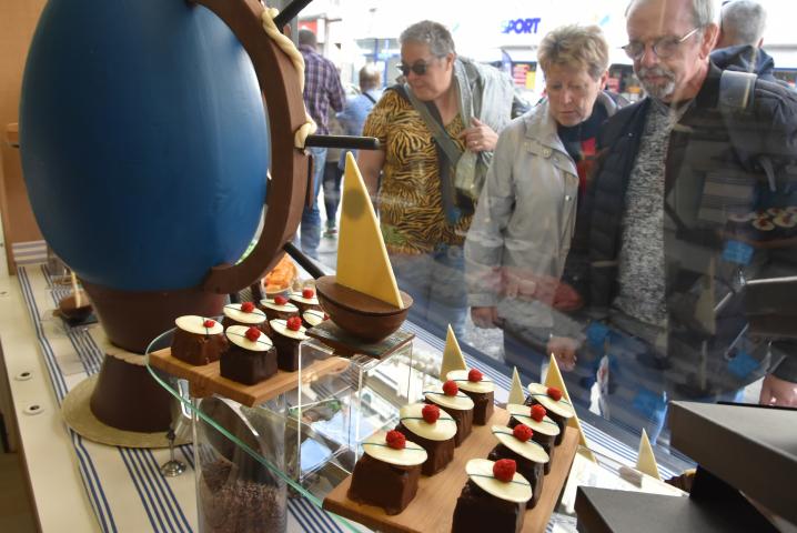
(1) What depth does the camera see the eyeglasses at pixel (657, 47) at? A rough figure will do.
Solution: Roughly 1317 millimetres.
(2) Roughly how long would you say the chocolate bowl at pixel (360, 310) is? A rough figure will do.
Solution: Roughly 112 millimetres.
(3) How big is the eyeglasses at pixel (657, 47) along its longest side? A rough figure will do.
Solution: Roughly 138 millimetres.
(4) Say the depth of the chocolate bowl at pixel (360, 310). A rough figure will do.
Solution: Roughly 878 millimetres.
